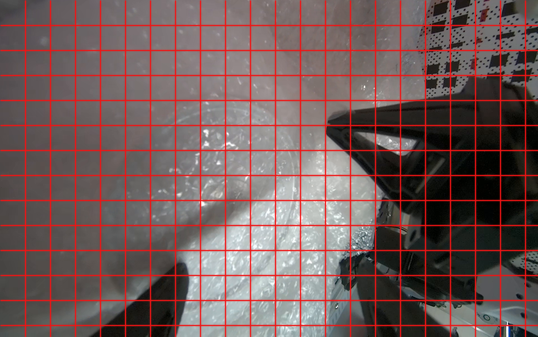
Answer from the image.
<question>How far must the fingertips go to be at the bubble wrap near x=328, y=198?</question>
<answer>About 11 cm.</answer>
